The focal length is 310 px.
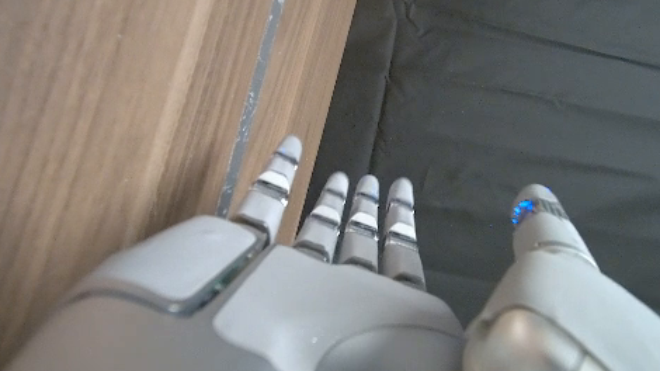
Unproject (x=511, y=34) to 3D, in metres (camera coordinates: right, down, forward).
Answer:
(0.289, -0.221, 0.465)

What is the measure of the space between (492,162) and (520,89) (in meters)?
0.117

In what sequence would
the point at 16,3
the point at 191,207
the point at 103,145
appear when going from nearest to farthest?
the point at 16,3, the point at 103,145, the point at 191,207

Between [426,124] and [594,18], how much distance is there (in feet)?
1.032

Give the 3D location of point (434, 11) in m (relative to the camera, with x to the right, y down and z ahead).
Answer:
(0.167, -0.253, 0.480)

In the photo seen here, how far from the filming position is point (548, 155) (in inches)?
17.64

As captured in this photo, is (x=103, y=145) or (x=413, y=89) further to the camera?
(x=413, y=89)

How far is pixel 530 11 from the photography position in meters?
0.465

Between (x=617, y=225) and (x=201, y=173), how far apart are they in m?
0.576

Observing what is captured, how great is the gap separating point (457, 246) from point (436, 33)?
30.9 centimetres

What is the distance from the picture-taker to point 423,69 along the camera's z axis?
0.474m

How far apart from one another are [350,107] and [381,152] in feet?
0.262

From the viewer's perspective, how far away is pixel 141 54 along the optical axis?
0.140 meters

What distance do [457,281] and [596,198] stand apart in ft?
0.822

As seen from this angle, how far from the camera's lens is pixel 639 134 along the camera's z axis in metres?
0.437

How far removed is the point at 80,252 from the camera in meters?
0.136

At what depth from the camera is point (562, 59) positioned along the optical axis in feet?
1.494

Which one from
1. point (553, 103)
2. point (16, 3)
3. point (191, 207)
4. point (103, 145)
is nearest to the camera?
point (16, 3)

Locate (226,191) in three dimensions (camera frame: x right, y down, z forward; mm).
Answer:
(-81, 5, 262)

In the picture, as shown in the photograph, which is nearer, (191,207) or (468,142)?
(191,207)

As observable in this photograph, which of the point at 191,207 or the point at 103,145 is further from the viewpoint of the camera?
the point at 191,207

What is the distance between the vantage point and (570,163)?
17.49 inches

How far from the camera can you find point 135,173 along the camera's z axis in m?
0.155
